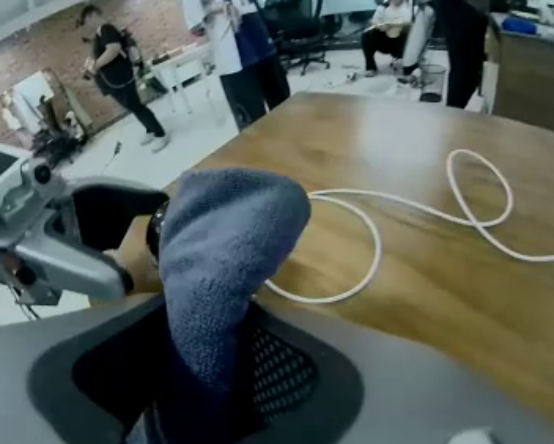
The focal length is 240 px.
For the log: distance between the spot at [301, 54] and the spot at [164, 173] in feet?
8.9 ft

Can you tell how far the spot at [403, 188] is from the camera in feet?
0.9 ft

Is the camera closer to the spot at [301, 54] than to the spot at [189, 85]?
yes

Checking: how far is the spot at [155, 166] from my camera right now in feet?
6.6 ft

Check which of the spot at [350, 10] and the spot at [384, 18] is farther from the camera.
the spot at [350, 10]

Taking depth into account, what's the distance between the spot at [384, 18] and the spot at [350, 10] in feet?
5.7 ft

Give me the range from the camera to the spot at [164, 173]. [feet]
6.1 ft

